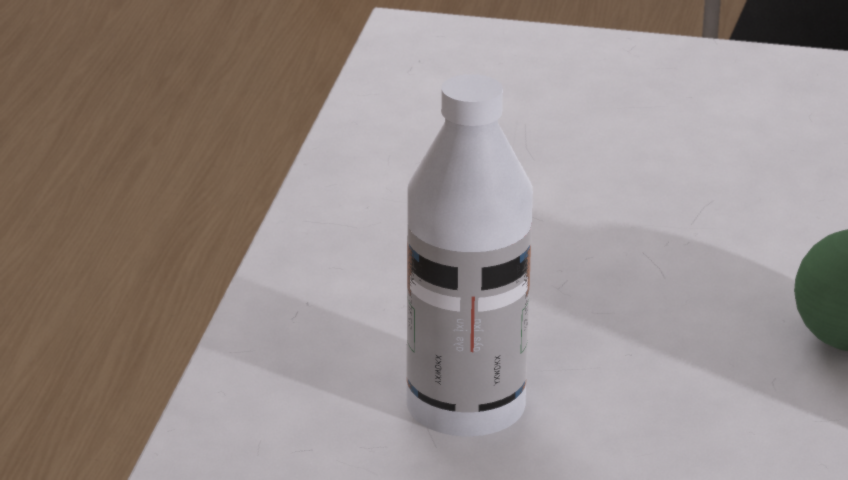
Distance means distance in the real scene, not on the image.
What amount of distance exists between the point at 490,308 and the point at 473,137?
9.0cm

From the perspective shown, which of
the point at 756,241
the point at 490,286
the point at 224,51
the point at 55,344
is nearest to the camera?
the point at 490,286

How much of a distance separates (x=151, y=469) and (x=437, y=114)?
41.8 centimetres

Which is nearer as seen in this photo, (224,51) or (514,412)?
(514,412)

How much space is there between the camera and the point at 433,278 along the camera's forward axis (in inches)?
47.13

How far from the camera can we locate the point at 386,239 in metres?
1.412

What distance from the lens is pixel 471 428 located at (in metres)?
1.236

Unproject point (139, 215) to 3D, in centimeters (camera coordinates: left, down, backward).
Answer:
(35.6, -3.1, -300.7)

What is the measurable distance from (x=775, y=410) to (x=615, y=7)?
2.333m

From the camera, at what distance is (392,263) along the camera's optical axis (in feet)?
4.554

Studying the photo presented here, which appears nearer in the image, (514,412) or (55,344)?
(514,412)

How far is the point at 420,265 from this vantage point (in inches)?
47.27

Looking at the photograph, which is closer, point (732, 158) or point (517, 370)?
point (517, 370)

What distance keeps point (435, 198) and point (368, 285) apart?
197mm

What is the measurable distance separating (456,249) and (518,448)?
117 millimetres

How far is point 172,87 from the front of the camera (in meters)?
3.314

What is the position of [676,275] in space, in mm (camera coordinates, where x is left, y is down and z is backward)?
(-145, 20, -1379)

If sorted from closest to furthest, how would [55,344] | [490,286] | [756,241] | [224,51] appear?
[490,286] < [756,241] < [55,344] < [224,51]

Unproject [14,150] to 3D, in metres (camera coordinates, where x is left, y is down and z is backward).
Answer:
(0.537, -0.117, -3.152)

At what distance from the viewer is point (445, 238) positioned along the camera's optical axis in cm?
118.2

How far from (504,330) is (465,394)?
0.041 metres

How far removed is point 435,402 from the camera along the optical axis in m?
1.234

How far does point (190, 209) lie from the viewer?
302.1 centimetres
